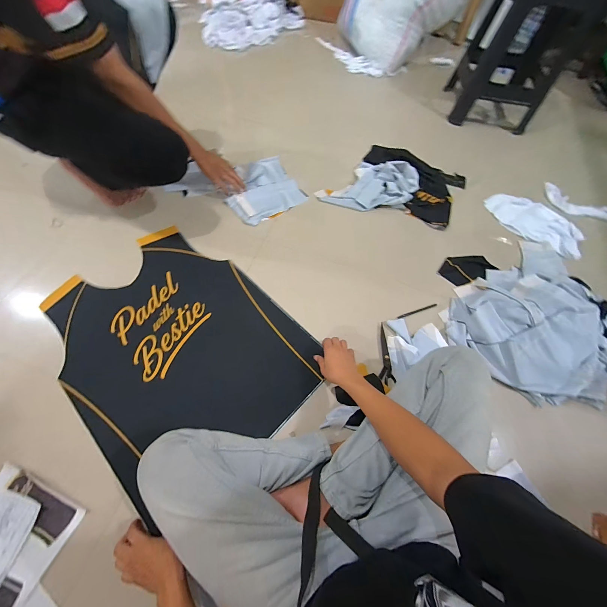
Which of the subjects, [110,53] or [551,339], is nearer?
[110,53]

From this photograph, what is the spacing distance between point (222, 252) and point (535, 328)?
3.076ft

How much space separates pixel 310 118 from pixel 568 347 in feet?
6.409

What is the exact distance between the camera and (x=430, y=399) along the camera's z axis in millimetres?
507

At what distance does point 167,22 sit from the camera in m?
0.776

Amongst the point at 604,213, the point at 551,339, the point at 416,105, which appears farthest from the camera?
the point at 416,105

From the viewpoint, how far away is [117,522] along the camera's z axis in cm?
56.4

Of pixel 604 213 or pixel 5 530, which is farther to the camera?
pixel 604 213

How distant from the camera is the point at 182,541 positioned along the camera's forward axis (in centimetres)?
45.4

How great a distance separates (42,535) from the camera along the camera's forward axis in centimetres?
53.1

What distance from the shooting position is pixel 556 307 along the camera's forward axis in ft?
2.414

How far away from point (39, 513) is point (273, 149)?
1559 mm

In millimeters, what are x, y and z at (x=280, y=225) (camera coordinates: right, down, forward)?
(-79, -273, 921)

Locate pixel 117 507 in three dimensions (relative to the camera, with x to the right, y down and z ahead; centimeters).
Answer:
(-39.9, 43.6, 56.7)

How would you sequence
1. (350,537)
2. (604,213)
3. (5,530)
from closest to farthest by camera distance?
(350,537) → (5,530) → (604,213)

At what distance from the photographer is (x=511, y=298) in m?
0.764

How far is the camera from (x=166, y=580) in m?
0.445

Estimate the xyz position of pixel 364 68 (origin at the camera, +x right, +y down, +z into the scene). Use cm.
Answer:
(35.5, -137.9, 155.8)

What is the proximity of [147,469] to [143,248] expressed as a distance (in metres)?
0.653

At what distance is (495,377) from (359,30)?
197.7 centimetres

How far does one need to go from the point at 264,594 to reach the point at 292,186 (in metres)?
1.075

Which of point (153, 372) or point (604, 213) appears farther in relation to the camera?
point (604, 213)

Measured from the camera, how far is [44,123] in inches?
29.15
